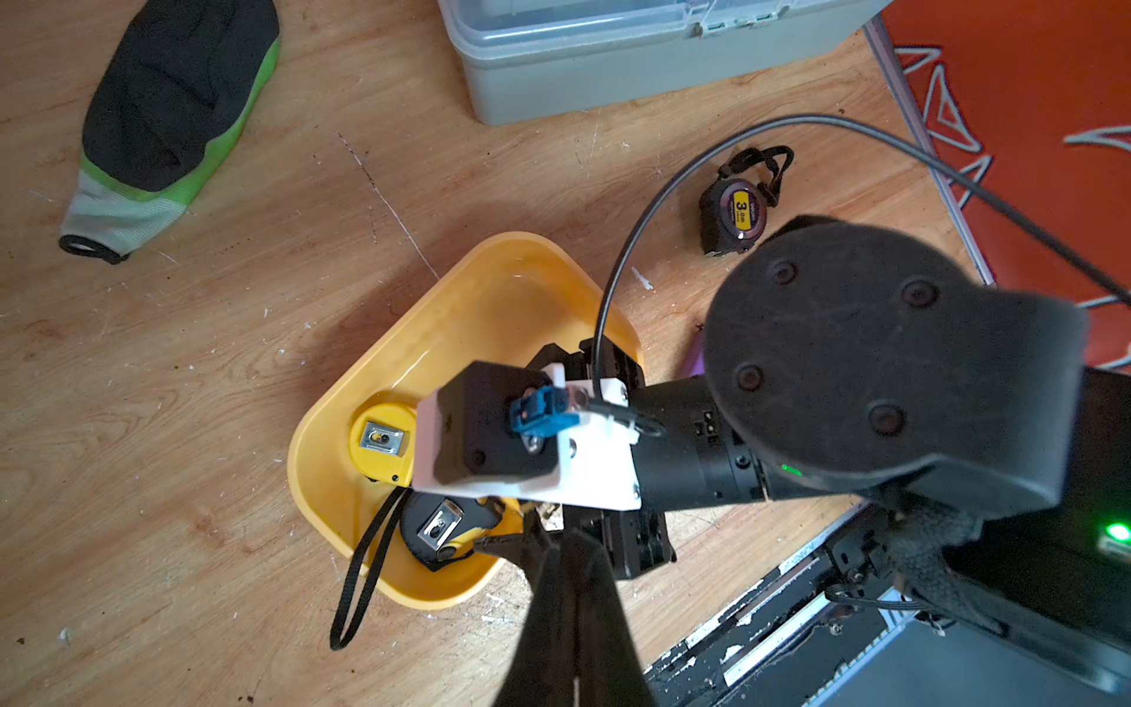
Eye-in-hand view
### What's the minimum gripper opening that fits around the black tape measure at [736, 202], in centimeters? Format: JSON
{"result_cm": 5.8}

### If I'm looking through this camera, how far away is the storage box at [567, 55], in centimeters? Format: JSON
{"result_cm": 28.2}

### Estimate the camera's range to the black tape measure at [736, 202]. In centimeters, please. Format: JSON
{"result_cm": 36.9}

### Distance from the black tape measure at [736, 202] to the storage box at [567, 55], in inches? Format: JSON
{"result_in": 7.6}

